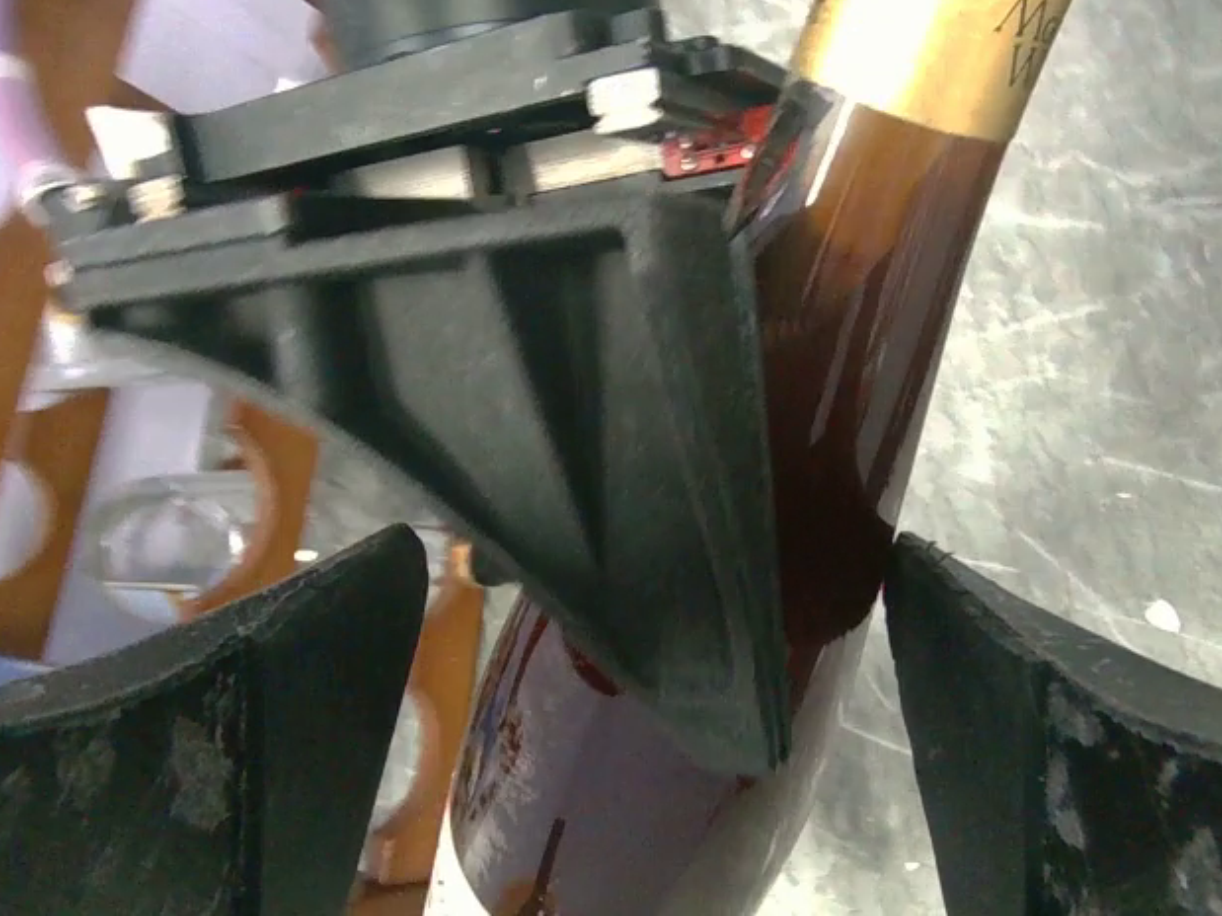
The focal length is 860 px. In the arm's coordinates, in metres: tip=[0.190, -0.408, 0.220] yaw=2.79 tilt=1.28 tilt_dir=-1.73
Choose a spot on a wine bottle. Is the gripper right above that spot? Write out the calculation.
Wine bottle: at (599, 828)
Where the gripper would land: (651, 547)
Offset right in the picture ≈ -0.016 m
Offset up in the picture ≈ -0.046 m
Picture right, in the arm's axes = (cos(yaw), sin(yaw)) = (cos(2.79), sin(2.79)) = (-0.939, 0.344)
Picture up, in the arm's axes = (-sin(yaw), cos(yaw)) = (-0.344, -0.939)
Move = offset right × picture right + offset up × picture up = -0.016 × (-0.939, 0.344) + (-0.046) × (-0.344, -0.939) = (0.031, 0.038) m
Goal = tip + move = (0.190, -0.408) + (0.031, 0.038) = (0.221, -0.370) m
Length of the move = √(0.031² + 0.038²) = 0.049 m
Lined up (within 0.02 m)? 0.049 ≥ 0.02, so no
